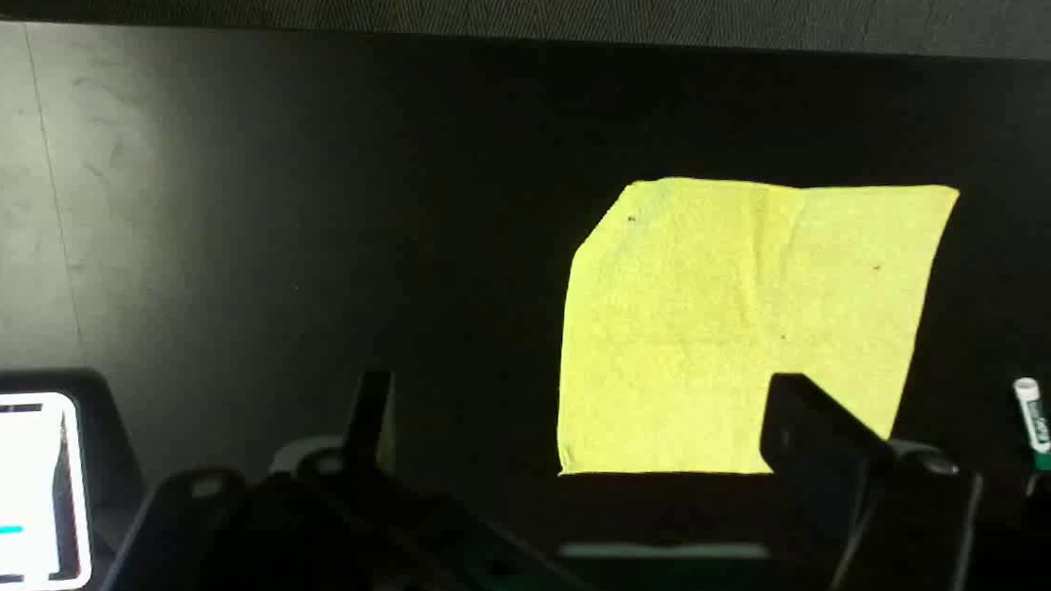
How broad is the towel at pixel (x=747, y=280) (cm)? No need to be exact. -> 35 cm
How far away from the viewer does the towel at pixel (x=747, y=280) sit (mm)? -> 652 mm
